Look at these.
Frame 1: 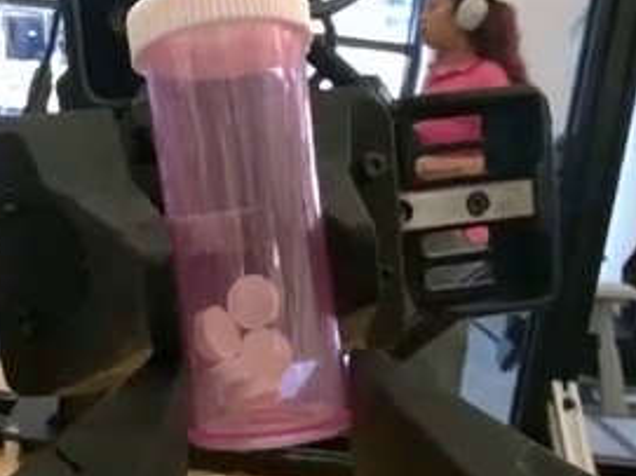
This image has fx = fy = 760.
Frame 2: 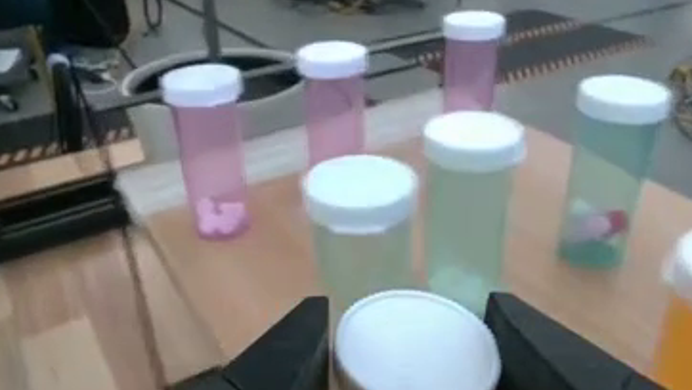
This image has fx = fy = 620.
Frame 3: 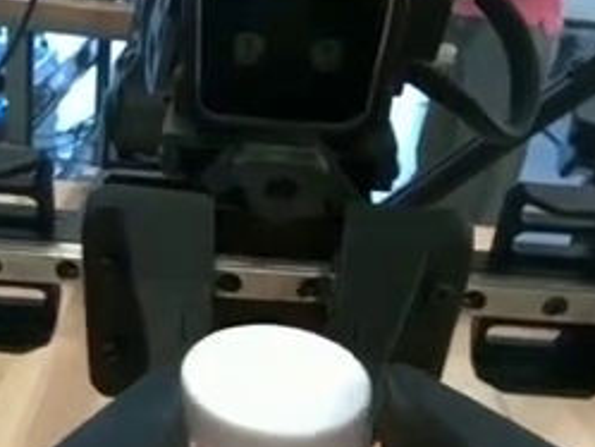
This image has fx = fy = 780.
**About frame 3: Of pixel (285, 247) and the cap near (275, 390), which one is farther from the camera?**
pixel (285, 247)

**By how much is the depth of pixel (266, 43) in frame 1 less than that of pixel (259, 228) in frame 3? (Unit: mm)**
92 mm

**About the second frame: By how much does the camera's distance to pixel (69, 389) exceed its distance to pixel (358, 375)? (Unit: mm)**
278 mm

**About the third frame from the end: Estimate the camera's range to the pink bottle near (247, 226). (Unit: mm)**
100 mm

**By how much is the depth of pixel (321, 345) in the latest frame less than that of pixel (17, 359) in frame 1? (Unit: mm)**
40 mm

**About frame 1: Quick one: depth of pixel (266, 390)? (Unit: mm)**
99 mm

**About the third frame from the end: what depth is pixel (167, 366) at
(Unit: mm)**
97 mm

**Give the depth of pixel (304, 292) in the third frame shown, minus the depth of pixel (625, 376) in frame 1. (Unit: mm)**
-2130 mm

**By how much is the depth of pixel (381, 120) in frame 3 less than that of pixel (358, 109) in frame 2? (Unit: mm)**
50 mm

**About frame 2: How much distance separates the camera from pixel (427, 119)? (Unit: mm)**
327 mm

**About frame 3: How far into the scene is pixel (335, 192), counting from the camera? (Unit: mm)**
192 mm

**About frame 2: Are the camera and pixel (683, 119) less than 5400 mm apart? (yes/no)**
yes

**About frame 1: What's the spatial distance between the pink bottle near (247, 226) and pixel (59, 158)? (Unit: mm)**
58 mm

